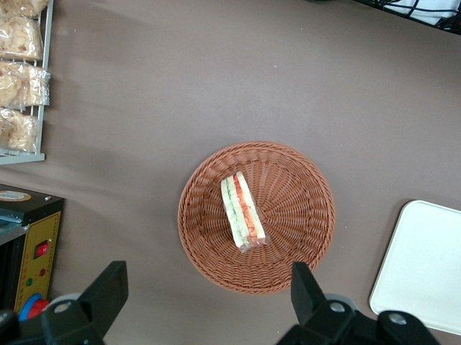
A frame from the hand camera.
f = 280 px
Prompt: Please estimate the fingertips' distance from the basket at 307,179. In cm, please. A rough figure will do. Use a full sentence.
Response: The distance separating the basket at 307,179 from the fingertips is 40 cm.

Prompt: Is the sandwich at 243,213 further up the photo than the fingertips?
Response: Yes.

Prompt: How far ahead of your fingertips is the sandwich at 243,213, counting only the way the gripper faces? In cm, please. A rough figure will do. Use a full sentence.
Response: Moving straight along its axis, the tool tip reaches the level of the sandwich at 243,213 after 30 cm.

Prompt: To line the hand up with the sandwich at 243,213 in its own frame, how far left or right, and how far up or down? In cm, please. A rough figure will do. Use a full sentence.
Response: To line the gripper up with the sandwich at 243,213 in its own frame, it should move 3 cm to the right and 6 cm down.

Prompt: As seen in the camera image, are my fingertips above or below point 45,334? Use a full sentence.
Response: The fingertips appear above point 45,334 in the camera image.

